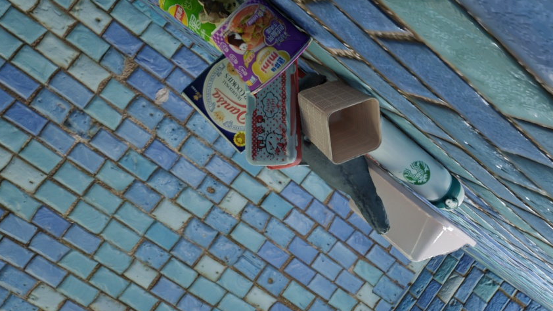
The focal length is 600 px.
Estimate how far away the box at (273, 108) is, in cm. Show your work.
Opposite edges: (293, 63), (296, 165)
Real size across the view ~ 16.6 cm
Apparent size = sqrt((296 - 293)**2 + (165 - 63)**2) = 102 px
Depth = focal length * real size / apparent size = 600 * 16.6 / 102 = 97.6 cm
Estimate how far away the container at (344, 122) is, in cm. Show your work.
Opposite edges: (301, 121), (380, 121)
Real size across the view ~ 12.3 cm
Apparent size = 380 - 301 = 79 px
Depth = focal length * real size / apparent size = 600 * 12.3 / 79 = 93.4 cm
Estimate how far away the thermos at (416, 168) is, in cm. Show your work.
Opposite edges: (381, 137), (461, 203)
Real size across the view ~ 17.4 cm
Apparent size = sqrt((461 - 381)**2 + (203 - 137)**2) = 104 px
Depth = focal length * real size / apparent size = 600 * 17.4 / 104 = 100.4 cm
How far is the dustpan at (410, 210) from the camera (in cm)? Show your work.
Opposite edges: (368, 160), (474, 245)
Real size across the view ~ 24.8 cm
Apparent size = sqrt((474 - 368)**2 + (245 - 160)**2) = 136 px
Depth = focal length * real size / apparent size = 600 * 24.8 / 136 = 109.4 cm
